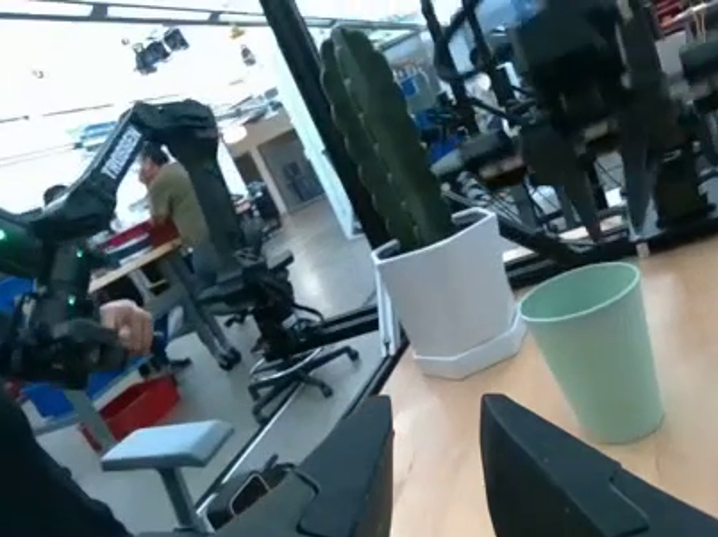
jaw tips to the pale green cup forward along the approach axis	23.3 cm
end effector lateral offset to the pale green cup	right by 12.8 cm
